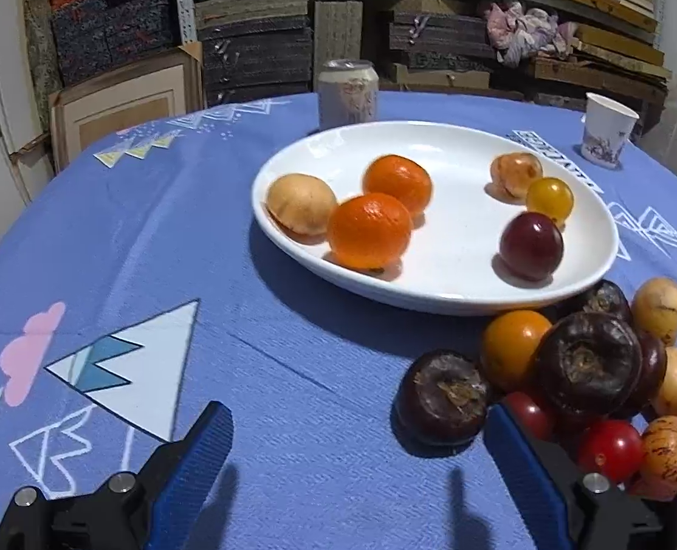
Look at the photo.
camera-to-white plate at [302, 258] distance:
180 mm
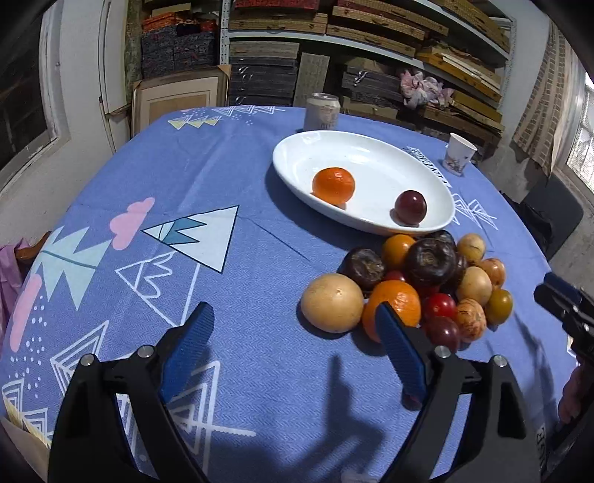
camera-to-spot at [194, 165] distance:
305 mm
